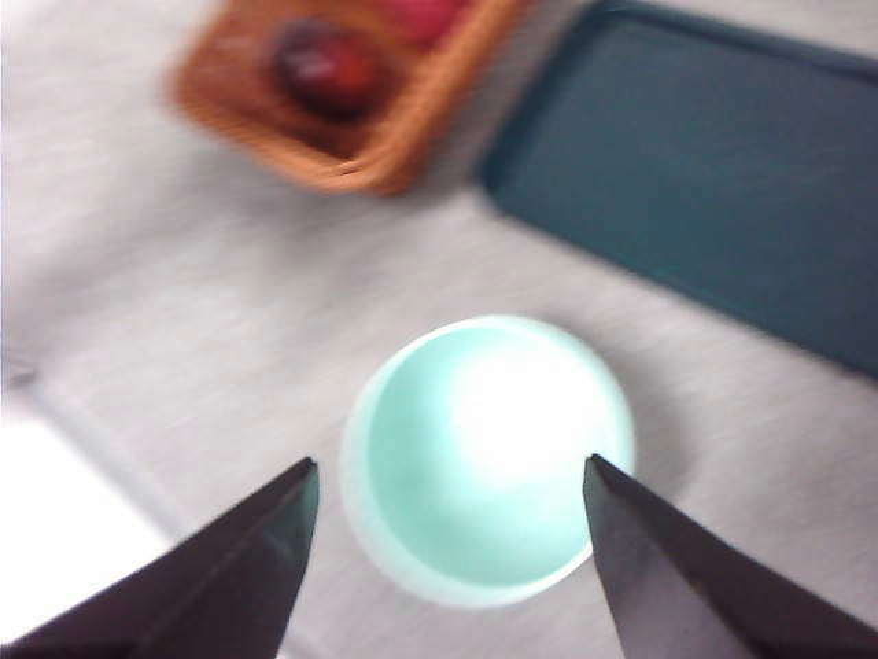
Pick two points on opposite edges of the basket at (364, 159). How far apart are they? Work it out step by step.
Real size ≈ 18.7 cm
Edges: (170, 98), (464, 98)
Apparent size = 464 - 170 = 294 px
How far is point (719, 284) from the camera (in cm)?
30.4
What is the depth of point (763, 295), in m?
0.296
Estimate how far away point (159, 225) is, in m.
0.446
